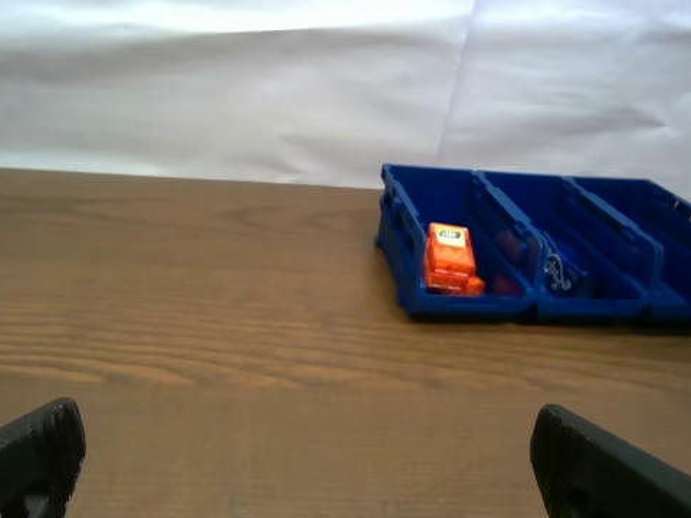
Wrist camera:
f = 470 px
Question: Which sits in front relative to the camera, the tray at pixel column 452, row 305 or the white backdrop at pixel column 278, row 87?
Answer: the tray

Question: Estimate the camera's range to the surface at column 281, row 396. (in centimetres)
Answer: 31.3 cm

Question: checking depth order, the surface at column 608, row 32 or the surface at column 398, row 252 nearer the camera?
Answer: the surface at column 398, row 252

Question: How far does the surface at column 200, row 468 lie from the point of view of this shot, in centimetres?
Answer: 26.0 cm

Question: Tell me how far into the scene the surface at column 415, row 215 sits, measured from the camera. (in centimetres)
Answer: 39.0 cm

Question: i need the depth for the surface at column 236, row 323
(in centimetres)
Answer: 36.8 cm

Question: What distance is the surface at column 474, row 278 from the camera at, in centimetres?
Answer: 41.5 cm

